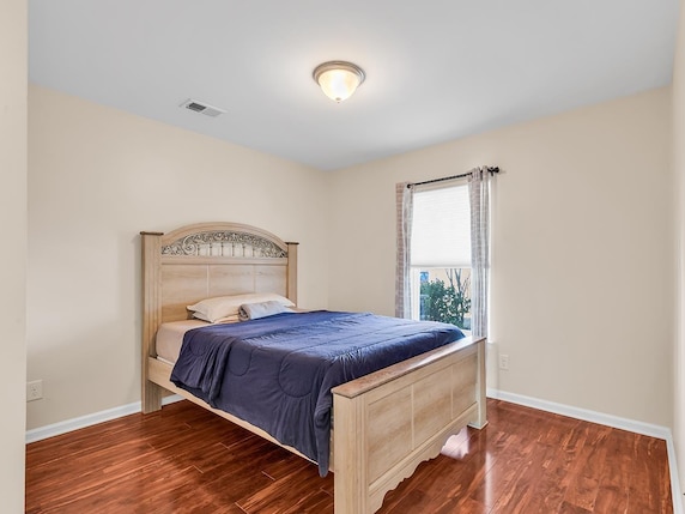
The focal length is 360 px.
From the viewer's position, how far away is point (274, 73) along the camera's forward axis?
245cm

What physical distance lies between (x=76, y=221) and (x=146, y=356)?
125cm

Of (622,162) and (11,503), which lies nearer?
(11,503)

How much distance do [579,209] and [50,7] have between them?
12.2ft

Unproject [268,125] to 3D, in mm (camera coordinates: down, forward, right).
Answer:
(-1237, 3361, -691)

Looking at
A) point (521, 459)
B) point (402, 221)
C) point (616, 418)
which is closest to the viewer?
point (521, 459)

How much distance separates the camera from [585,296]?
2.89 metres

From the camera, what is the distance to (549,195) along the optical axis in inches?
121

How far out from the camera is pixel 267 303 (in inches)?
139

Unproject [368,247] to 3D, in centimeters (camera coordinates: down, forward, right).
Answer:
(-12, 447, 32)

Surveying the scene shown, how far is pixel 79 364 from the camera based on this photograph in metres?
2.84

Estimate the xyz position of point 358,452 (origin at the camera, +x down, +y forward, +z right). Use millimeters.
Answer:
(915, 1671, 76)

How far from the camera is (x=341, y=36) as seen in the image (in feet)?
6.74

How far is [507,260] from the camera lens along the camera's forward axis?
10.9ft

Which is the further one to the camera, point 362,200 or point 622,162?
point 362,200

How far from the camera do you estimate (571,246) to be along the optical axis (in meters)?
2.95

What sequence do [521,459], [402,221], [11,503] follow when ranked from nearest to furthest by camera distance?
[11,503] < [521,459] < [402,221]

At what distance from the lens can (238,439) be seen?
2.63 m

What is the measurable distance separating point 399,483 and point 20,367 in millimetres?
1818

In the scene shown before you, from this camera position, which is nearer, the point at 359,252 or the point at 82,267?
the point at 82,267

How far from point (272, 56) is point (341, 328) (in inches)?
76.8

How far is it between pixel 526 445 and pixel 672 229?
5.80 ft

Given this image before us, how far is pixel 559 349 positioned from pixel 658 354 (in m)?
0.63
